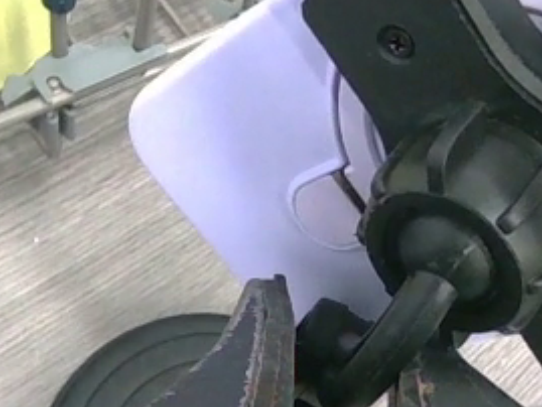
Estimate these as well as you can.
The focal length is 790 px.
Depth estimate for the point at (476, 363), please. Along the camera's viewing axis, the point at (476, 363) is 31.7 cm out.
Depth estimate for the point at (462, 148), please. Along the camera's viewing axis, the point at (462, 148) is 10.0 cm out.
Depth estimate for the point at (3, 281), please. Along the camera's viewing axis, the point at (3, 281) is 28.4 cm out.
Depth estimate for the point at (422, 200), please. Along the camera's viewing axis, the point at (422, 200) is 10.0 cm out.
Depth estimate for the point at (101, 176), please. Along the camera's viewing axis, the point at (101, 176) is 31.0 cm out.
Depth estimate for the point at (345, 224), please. Along the camera's viewing axis, the point at (345, 224) is 14.1 cm out.
